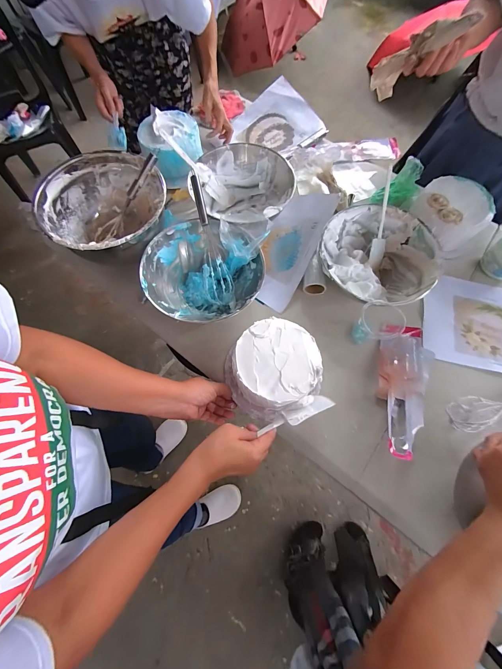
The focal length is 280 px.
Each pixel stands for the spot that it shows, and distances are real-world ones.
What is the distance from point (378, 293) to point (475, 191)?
0.361m

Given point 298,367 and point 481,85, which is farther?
point 481,85

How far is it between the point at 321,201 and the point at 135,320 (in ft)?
3.724

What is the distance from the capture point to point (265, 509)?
119.9 cm

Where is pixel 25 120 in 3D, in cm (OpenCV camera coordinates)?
(-120.0, -114.0, 141.6)

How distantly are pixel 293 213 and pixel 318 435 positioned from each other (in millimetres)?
526

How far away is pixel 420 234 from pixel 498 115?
0.358 metres

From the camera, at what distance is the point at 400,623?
0.303 m

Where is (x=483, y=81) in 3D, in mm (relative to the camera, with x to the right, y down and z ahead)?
(568, -621, 678)

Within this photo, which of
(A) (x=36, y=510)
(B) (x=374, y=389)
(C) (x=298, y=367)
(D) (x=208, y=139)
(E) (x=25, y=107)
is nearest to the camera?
(A) (x=36, y=510)

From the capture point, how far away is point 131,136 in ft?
3.725

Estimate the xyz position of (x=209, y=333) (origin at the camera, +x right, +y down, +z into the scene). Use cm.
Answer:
(-9.3, -0.5, 61.7)

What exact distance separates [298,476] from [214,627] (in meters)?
0.622

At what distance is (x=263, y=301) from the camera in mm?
642

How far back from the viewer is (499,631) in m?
1.095

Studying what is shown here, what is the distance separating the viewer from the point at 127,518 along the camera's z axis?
372 millimetres

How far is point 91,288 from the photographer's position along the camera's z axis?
1.521 meters

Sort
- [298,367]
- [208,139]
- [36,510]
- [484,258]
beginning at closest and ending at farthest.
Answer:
[36,510]
[298,367]
[484,258]
[208,139]

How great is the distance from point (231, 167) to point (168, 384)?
1.938ft

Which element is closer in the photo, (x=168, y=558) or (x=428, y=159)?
(x=428, y=159)

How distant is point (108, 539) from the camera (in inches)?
13.93

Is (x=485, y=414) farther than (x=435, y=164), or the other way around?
(x=435, y=164)

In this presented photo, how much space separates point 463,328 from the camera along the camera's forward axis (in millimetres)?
640
